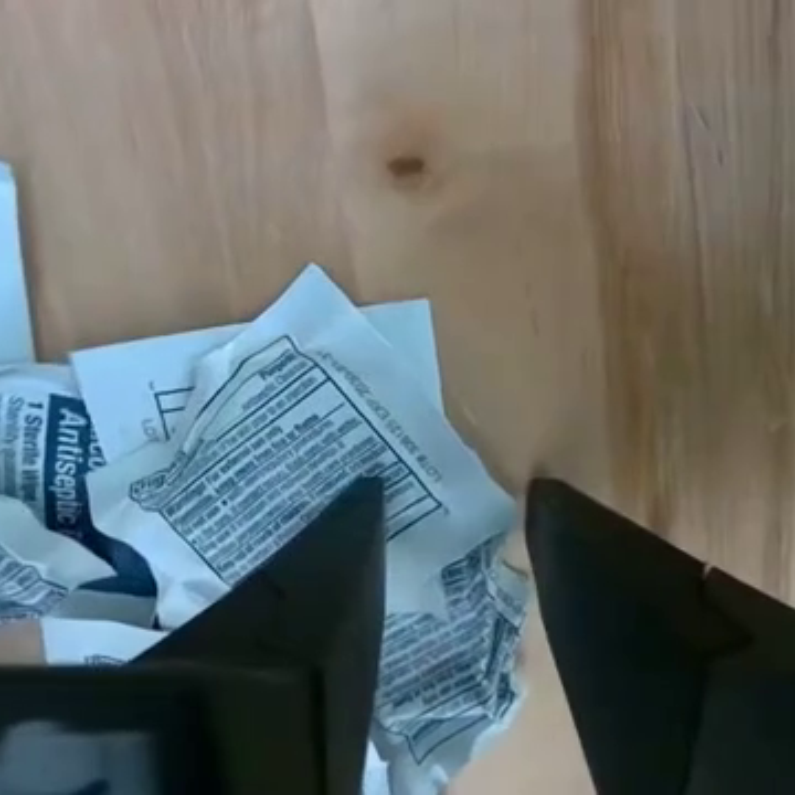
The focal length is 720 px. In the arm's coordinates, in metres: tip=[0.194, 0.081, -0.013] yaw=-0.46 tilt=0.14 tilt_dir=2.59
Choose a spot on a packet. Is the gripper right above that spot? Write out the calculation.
Packet: pixel (456, 579)
Where the gripper would land: (477, 512)
Error right in the image ≈ -0.003 m
Error up in the image ≈ -0.009 m
Image right, in the arm's axes = (cos(yaw), sin(yaw)) = (cos(-0.46), sin(-0.46)) = (0.896, -0.444)
Image up, in the arm's axes = (-sin(yaw), cos(yaw)) = (0.444, 0.896)
Move = error right * image right + error up * image up = -0.003 * (0.896, -0.444) + (-0.009) * (0.444, 0.896) = (-0.007, -0.007) m
Goal = tip + move = (0.194, 0.081) + (-0.007, -0.007) = (0.187, 0.074) m
Distance to move = sqrt((-0.007)^2 + (-0.007)^2) = 0.010 m
Lined up (within 0.02 m)? 0.010 < 0.02, so yes
